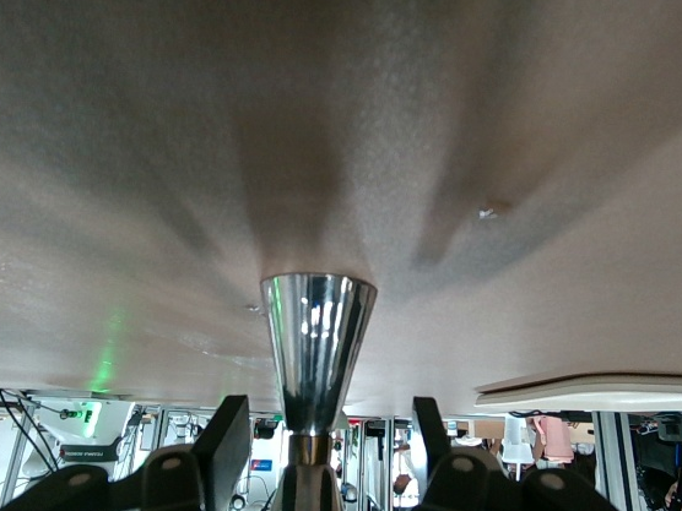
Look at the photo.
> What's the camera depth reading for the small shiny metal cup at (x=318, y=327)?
14.9 cm
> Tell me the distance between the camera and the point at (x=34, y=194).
10.4 cm
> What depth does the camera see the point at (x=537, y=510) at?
9.8 cm
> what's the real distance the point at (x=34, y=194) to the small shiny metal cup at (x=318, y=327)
8.2 cm
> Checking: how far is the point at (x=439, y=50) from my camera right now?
6.0 cm
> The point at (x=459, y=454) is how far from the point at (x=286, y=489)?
5.8 cm
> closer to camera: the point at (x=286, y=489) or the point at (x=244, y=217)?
the point at (x=244, y=217)
